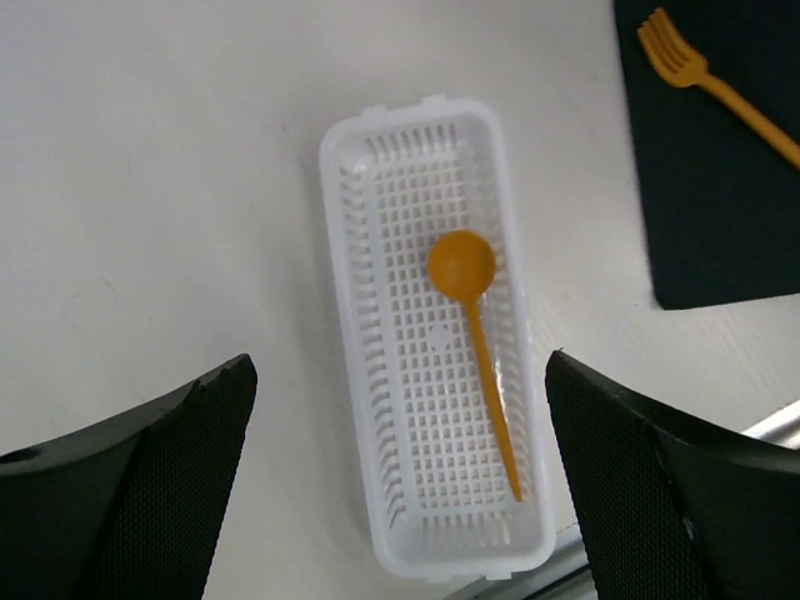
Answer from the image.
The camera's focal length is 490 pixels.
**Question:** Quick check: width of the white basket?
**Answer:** around 0.110 m

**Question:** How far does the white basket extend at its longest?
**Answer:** around 0.276 m

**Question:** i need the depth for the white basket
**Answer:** around 0.290 m

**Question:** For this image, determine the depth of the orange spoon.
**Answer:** around 0.308 m

